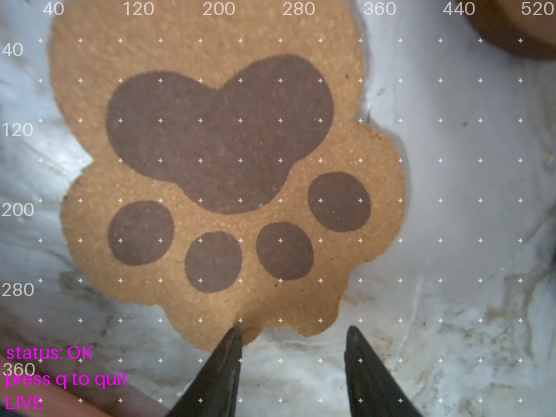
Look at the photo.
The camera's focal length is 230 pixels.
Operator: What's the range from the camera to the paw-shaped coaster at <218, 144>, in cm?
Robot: 7.4 centimetres.
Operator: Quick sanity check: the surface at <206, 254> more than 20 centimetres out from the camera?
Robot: No.
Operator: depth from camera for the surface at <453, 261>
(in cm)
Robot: 10.0 centimetres.
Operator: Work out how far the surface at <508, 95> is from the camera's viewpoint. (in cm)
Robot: 8.0 centimetres.
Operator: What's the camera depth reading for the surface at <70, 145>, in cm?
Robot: 8.0 centimetres.
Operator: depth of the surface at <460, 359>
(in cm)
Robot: 11.7 centimetres.
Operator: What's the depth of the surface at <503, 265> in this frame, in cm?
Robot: 10.2 centimetres.
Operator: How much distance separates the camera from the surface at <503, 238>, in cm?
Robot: 9.7 centimetres.
